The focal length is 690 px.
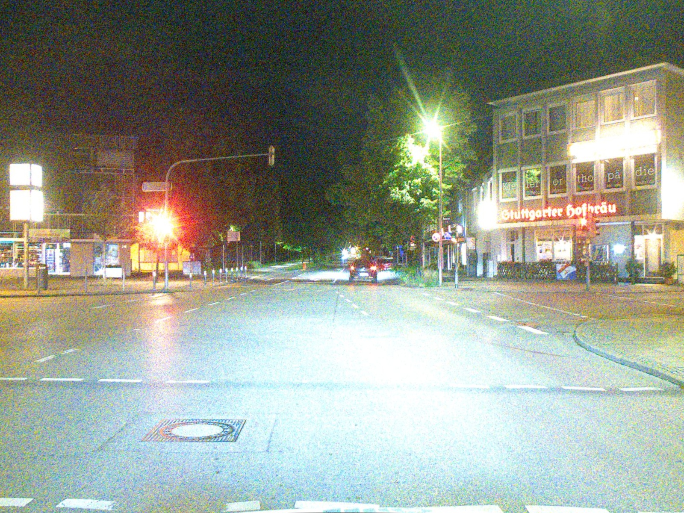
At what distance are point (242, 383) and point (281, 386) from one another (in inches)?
21.3

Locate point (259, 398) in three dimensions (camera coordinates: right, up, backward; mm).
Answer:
(-883, -1450, -7402)

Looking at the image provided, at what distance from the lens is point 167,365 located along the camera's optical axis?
961cm

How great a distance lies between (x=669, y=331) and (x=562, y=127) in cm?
2656

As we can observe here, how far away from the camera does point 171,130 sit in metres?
59.5

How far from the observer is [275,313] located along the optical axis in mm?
18857

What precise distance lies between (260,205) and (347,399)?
62.5m

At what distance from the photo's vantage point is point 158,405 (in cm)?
706

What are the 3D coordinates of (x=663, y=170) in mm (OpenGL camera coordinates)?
(15489, 3956, -33200)

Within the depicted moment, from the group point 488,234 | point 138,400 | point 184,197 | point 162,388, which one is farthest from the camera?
point 184,197

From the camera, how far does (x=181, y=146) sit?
59.6 metres

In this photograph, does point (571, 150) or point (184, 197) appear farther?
point (184, 197)

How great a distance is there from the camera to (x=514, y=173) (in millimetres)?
41691

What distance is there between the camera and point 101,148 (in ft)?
170

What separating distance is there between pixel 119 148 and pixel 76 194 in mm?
4615

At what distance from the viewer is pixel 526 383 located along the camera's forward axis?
28.2ft

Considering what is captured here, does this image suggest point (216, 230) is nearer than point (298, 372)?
No

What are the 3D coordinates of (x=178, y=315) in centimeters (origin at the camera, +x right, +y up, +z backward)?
(-425, -145, -1789)

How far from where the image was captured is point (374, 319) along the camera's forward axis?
17310 mm

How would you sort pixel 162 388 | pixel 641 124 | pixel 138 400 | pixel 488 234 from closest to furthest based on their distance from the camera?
pixel 138 400
pixel 162 388
pixel 641 124
pixel 488 234

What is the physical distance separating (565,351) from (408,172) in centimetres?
3112

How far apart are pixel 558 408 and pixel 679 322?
9406 mm

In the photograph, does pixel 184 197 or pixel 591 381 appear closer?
pixel 591 381
